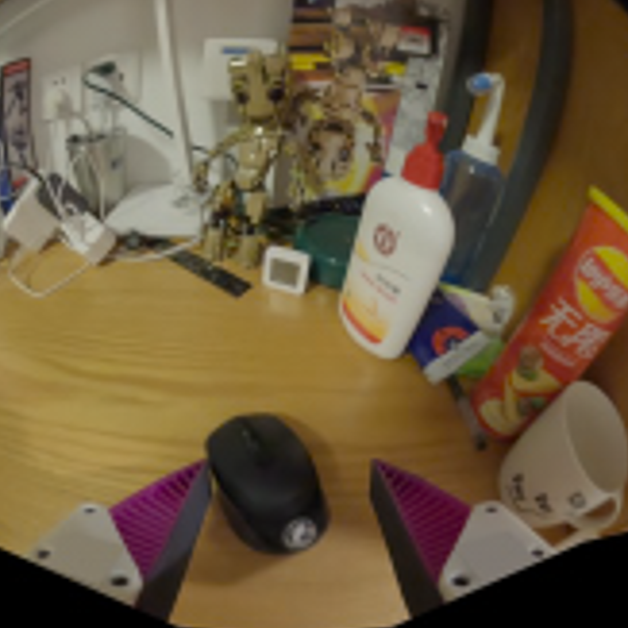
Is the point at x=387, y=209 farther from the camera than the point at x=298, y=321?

No.

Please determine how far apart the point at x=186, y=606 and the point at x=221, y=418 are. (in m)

0.140

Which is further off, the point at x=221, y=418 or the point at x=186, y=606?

point at x=221, y=418

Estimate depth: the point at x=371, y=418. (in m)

0.251

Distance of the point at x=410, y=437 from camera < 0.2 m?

No.

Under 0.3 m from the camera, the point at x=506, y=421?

Yes.

